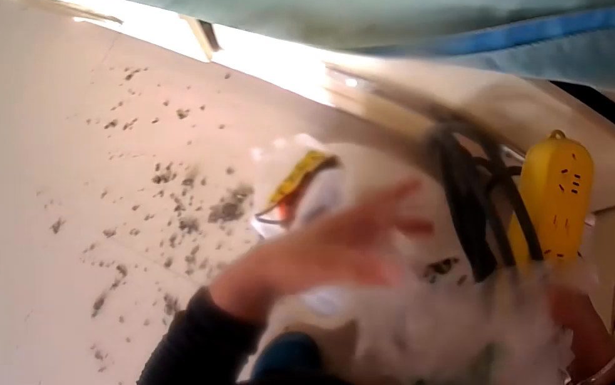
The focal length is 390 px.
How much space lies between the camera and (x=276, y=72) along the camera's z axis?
0.541 metres

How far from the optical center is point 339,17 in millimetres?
253

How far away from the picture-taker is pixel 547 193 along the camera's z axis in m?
0.250

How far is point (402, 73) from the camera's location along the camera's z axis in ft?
1.250

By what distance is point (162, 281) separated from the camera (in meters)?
0.578

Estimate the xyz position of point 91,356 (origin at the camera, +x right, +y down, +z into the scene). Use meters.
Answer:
(-0.392, 0.282, 0.556)

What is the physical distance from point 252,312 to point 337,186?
7.49 inches

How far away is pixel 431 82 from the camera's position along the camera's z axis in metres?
0.367

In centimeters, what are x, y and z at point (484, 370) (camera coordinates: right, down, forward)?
(12.0, 12.7, 23.0)

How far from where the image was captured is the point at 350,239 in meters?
0.280

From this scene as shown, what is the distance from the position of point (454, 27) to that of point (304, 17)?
0.106 metres

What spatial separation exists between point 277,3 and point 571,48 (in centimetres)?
20.3

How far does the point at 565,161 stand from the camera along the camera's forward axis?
0.251 meters

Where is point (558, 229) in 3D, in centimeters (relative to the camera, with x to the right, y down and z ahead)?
(19.2, 3.0, 25.1)

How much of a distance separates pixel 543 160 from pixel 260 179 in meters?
0.300

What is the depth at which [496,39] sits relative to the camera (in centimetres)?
18.9
